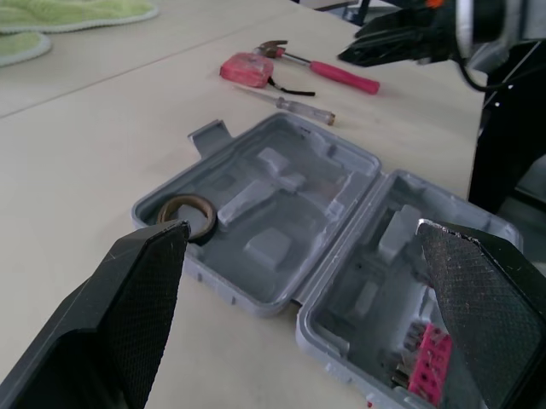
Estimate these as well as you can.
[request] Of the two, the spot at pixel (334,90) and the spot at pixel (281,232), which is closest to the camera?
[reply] the spot at pixel (281,232)
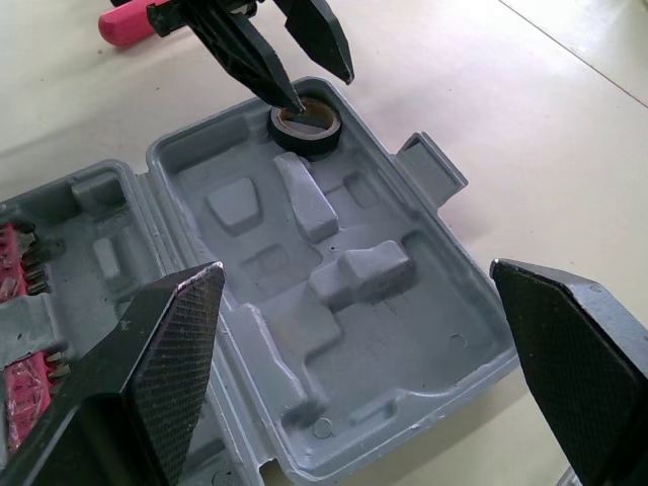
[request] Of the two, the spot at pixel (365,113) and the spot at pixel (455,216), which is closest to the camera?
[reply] the spot at pixel (455,216)
